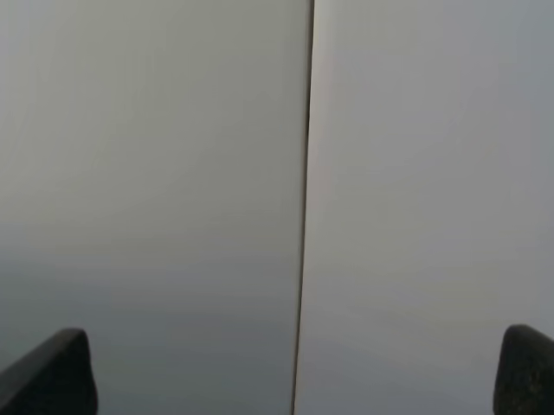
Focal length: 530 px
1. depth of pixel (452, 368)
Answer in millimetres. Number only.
410
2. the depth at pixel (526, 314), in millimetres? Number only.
382
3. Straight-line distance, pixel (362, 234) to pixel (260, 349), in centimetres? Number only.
14.9
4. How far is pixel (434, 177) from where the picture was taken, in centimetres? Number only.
37.7
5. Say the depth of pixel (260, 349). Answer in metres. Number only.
0.472
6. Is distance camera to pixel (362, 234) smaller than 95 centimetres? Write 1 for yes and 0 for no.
1
